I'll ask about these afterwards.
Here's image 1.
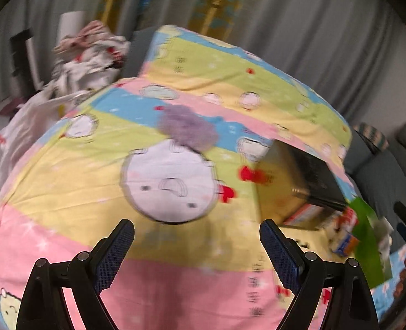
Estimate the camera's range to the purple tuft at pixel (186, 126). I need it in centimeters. Around 28.9 cm
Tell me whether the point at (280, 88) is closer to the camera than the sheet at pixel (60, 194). No
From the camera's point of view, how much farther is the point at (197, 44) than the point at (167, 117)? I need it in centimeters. Around 17.6 cm
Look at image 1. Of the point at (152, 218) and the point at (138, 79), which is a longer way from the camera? The point at (138, 79)
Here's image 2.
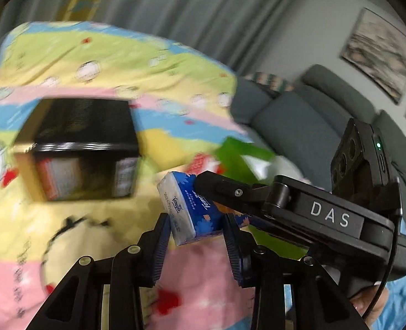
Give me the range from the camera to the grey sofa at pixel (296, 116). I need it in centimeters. Around 77.7 cm
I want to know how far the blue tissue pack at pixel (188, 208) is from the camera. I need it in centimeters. Around 10.9 cm
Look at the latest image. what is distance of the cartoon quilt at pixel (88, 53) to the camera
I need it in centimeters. Around 35.4 cm
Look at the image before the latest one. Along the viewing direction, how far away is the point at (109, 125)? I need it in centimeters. Around 27.3 cm
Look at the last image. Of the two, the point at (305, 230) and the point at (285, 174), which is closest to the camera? The point at (305, 230)
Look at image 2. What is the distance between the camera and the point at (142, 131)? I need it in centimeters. Around 30.0 cm
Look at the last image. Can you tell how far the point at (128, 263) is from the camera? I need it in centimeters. Around 6.1 cm
